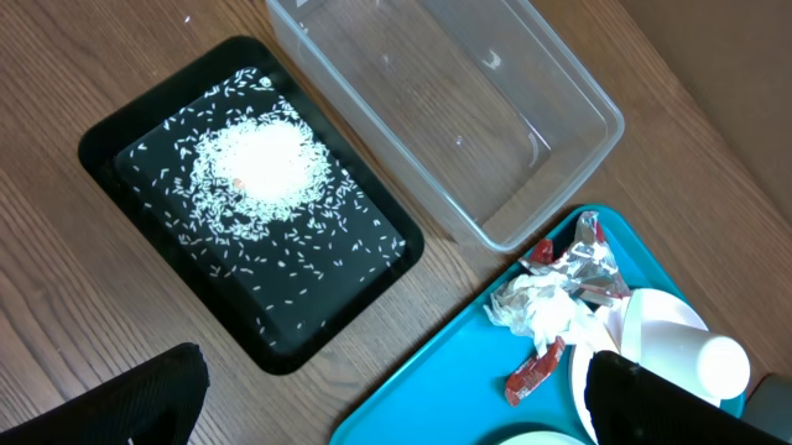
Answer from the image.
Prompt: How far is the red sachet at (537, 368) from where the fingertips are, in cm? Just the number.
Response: 36.3

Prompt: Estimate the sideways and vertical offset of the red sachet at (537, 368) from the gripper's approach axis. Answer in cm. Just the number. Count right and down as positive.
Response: (14.3, 24.1)

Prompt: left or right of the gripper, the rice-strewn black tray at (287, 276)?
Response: left

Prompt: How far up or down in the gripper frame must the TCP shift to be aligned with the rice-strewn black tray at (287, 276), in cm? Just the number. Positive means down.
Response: 14.4

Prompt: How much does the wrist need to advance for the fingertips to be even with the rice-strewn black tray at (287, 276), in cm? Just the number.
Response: 25.5

